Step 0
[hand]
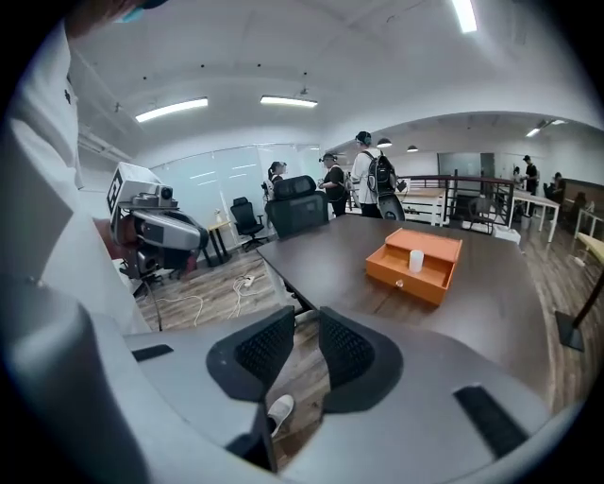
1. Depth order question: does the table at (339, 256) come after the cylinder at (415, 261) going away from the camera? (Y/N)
Y
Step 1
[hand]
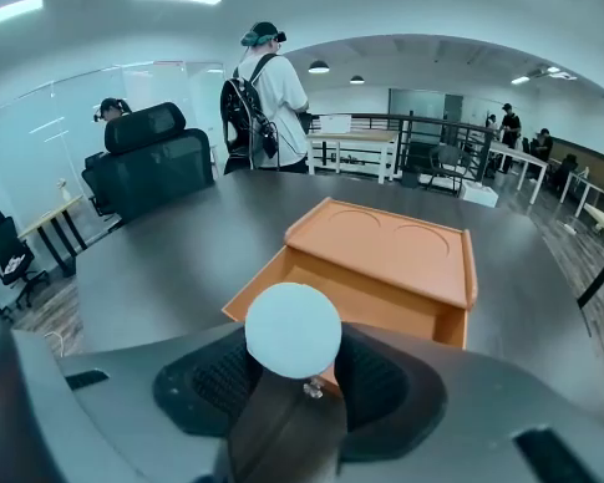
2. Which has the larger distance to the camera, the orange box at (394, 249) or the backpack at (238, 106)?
The backpack
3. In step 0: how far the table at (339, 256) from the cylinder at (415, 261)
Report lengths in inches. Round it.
12 inches
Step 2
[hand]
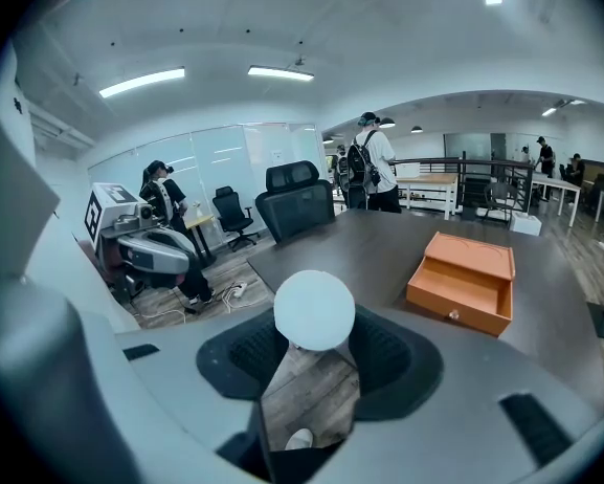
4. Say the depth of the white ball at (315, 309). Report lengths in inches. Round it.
3 inches
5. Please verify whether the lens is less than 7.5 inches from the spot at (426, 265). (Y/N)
N
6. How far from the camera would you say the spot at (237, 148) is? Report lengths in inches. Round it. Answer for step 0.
114 inches
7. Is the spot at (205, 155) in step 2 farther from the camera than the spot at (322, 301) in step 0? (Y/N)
Y
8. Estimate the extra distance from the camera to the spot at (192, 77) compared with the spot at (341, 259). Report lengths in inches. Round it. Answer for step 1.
87 inches
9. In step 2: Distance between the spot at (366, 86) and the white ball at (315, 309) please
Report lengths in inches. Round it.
169 inches
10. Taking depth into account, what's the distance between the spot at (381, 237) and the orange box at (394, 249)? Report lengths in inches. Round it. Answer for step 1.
1 inch
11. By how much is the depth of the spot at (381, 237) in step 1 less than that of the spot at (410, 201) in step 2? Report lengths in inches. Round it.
106 inches
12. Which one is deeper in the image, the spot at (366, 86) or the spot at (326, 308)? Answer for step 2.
The spot at (366, 86)
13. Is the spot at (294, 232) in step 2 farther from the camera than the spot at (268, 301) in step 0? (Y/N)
N
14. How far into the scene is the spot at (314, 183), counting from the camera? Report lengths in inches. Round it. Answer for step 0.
46 inches
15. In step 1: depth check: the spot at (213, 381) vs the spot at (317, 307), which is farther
The spot at (317, 307)
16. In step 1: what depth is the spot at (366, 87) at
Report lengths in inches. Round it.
153 inches
